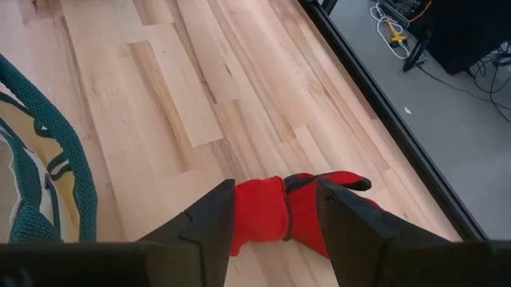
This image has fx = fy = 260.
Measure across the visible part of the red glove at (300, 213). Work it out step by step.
True size ≈ 7.5 cm
Opposite edges: (300, 242), (301, 174)
Size in pixels = √((301 - 300)² + (242 - 174)²) = 68 px
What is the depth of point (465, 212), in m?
0.358
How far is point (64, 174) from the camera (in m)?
0.169
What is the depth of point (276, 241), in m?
0.289
